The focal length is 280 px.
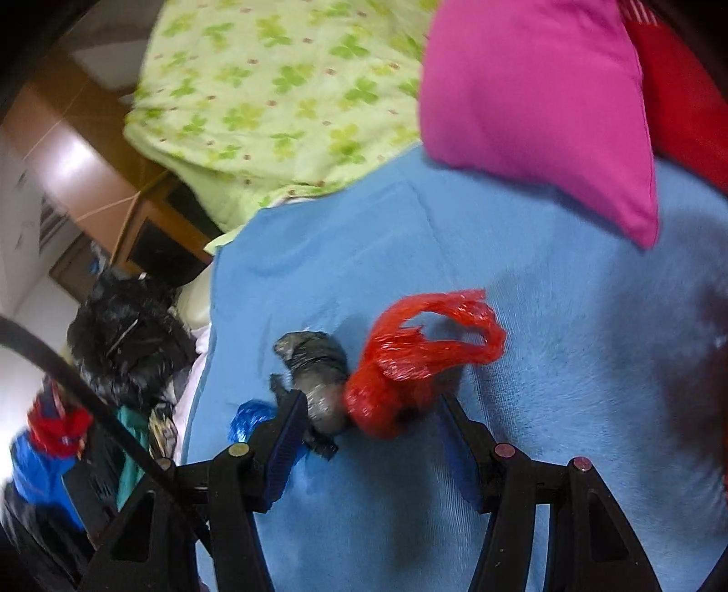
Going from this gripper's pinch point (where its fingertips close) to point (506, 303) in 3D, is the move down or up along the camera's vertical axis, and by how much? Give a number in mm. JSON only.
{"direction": "up", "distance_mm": 49}

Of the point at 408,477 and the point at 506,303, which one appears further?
the point at 506,303

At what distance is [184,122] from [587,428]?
115.9 centimetres

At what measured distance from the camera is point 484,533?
117mm

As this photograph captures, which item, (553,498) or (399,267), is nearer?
(553,498)

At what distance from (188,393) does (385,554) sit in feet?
2.012

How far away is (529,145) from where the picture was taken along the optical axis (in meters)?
0.169

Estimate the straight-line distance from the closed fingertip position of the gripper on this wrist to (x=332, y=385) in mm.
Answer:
84

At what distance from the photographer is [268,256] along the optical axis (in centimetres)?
52.1

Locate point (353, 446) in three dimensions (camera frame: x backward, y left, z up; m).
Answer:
(-0.209, 0.012, -0.099)

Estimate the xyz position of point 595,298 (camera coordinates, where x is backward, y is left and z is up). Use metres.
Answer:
(-0.147, -0.157, 0.016)

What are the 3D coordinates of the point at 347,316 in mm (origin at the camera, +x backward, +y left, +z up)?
(-303, 23, 5)

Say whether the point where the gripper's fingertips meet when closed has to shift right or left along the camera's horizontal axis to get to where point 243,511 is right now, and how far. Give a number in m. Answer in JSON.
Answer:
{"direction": "left", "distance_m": 0.033}

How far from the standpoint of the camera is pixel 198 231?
0.826m

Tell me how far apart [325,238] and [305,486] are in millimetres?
370

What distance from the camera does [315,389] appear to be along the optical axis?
0.667ft

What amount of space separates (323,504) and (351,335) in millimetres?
164

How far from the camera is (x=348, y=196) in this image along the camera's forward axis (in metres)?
0.515

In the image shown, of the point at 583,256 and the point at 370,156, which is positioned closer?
the point at 583,256

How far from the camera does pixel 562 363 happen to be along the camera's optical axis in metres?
0.144

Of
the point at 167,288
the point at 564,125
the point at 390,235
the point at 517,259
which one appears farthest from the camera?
the point at 167,288

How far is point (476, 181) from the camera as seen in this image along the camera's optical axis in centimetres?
28.3

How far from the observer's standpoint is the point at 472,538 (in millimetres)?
119

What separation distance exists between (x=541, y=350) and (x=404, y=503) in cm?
13.5

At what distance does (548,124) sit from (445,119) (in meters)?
0.153

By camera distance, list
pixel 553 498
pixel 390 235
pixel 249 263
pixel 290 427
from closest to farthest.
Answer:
pixel 553 498 < pixel 290 427 < pixel 390 235 < pixel 249 263

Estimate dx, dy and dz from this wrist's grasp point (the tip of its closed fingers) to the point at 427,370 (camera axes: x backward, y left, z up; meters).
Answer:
(-0.023, -0.031, 0.009)
